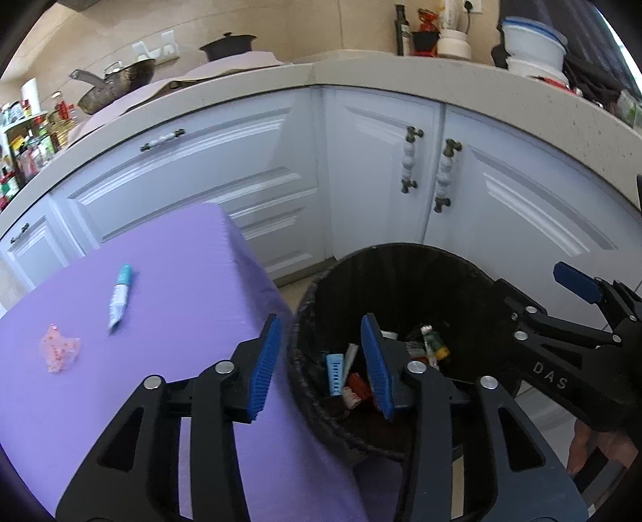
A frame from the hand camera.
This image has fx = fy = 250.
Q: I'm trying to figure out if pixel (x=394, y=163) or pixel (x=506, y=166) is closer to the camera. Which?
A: Pixel (x=506, y=166).
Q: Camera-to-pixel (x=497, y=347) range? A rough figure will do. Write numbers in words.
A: Two hundred forty-eight millimetres.
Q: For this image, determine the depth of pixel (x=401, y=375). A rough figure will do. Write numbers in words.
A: Seventy-six millimetres.
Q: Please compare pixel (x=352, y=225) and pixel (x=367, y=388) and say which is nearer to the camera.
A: Pixel (x=367, y=388).
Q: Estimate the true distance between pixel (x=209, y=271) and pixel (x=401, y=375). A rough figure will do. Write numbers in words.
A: One hundred ninety-five millimetres.
